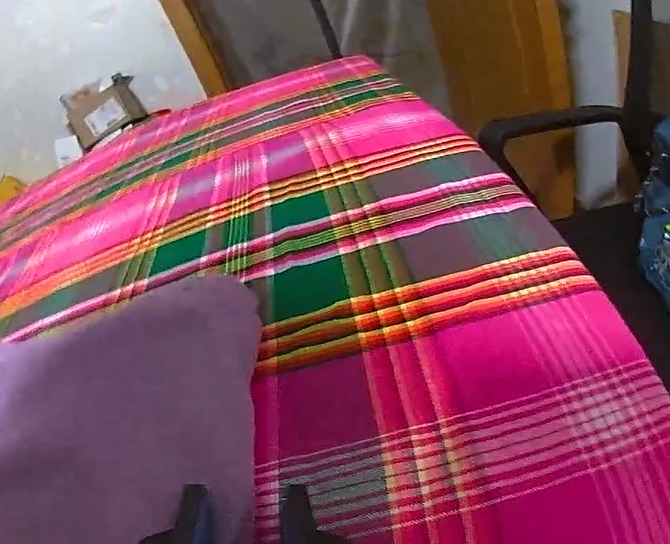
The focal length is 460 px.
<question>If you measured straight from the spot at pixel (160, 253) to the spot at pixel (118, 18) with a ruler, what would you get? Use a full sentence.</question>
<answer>The distance separating the spot at pixel (160, 253) and the spot at pixel (118, 18) is roughly 1325 millimeters.</answer>
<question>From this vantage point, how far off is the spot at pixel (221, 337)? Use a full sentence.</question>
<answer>Looking through the camera, the spot at pixel (221, 337) is about 164 millimeters away.</answer>
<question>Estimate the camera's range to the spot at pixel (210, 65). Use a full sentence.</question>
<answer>From where the picture was taken, the spot at pixel (210, 65) is about 1326 millimeters away.</answer>
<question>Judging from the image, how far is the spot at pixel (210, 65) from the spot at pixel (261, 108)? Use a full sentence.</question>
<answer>The direct distance between the spot at pixel (210, 65) and the spot at pixel (261, 108) works out to 998 millimeters.</answer>
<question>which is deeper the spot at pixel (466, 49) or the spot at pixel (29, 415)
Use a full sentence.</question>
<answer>Given the spot at pixel (466, 49) and the spot at pixel (29, 415), the farther one from the lens is the spot at pixel (466, 49).</answer>
